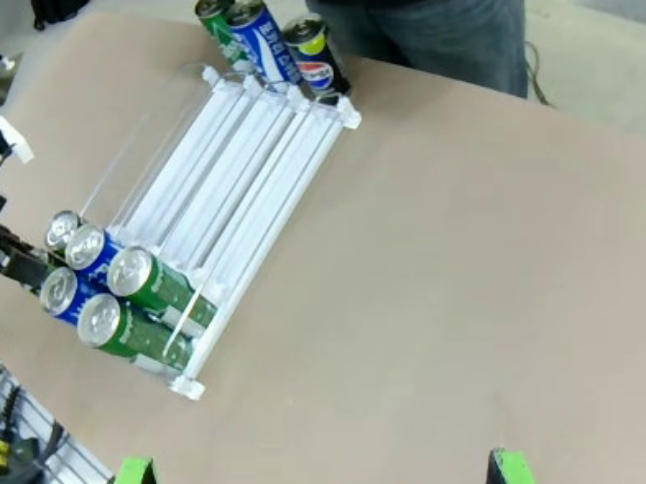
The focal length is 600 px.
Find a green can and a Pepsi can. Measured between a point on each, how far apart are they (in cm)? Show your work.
Green can: pixel (110, 328), depth ~ 52.6 cm
Pepsi can: pixel (308, 40), depth ~ 62.4 cm
Offset across the image ~ 35.5 cm
Depth offset = 62.4 - 52.6 = 9.8 cm
Total distance = sqrt(offset across the image**2 + depth offset**2) = sqrt(35.5**2 + 9.8**2) = 36.8 cm
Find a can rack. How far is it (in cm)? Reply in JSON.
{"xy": [209, 204], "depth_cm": 71.7}
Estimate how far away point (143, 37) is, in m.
0.921
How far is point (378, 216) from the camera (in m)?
0.639
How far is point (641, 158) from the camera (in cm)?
56.2
